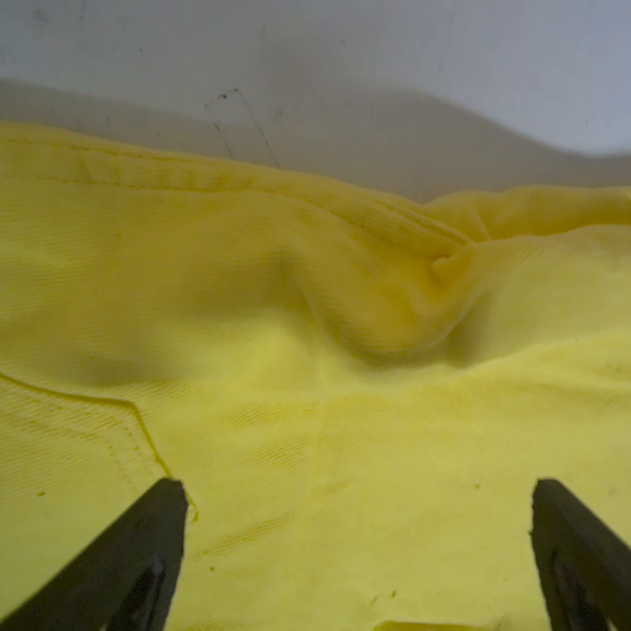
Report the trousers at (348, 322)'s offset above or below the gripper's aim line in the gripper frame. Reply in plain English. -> For the arm to point straight at the trousers at (348, 322), its up/down shift in the gripper's frame is 0.03 m up.
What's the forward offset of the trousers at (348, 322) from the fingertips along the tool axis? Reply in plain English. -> For the fingertips to be even with the trousers at (348, 322), the arm must advance 0.03 m.
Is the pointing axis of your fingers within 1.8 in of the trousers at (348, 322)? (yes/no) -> Yes.
